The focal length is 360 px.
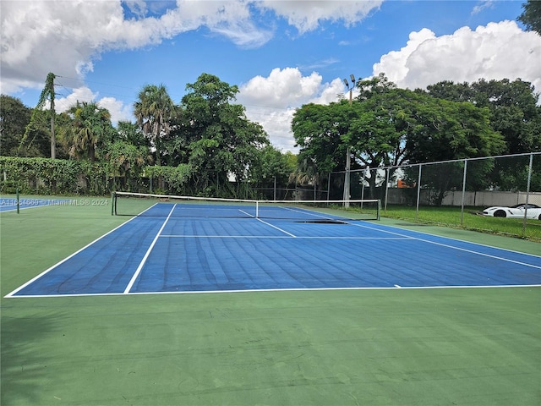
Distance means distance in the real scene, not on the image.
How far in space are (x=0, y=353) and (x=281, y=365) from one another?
8.30ft

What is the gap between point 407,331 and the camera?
4082 mm

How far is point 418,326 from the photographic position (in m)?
4.22

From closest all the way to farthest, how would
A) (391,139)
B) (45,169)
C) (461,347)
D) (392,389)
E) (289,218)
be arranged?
1. (392,389)
2. (461,347)
3. (289,218)
4. (391,139)
5. (45,169)

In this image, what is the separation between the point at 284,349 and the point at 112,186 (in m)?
31.3

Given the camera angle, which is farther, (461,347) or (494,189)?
(494,189)

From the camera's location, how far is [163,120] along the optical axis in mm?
32094

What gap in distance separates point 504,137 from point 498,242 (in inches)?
831

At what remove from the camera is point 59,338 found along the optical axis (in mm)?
3605

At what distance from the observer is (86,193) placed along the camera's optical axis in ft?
103

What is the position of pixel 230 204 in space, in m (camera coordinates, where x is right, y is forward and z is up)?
(-3.27, 29.42, -0.10)

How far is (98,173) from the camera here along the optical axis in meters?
31.1

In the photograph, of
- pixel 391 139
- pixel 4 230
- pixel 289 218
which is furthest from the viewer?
pixel 391 139

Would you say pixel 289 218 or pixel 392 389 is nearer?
pixel 392 389

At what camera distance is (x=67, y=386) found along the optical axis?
276 centimetres

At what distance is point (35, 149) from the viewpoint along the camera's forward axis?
39.1 metres

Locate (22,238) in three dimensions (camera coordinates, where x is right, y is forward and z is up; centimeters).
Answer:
(-633, 923, -92)

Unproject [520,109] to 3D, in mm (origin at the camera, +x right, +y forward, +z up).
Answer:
(21258, 30781, 7949)

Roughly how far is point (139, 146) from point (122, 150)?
2.22 m

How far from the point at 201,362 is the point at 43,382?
4.00ft

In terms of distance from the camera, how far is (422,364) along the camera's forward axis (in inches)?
130

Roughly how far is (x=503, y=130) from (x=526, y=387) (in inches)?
1309

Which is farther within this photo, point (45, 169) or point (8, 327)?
point (45, 169)
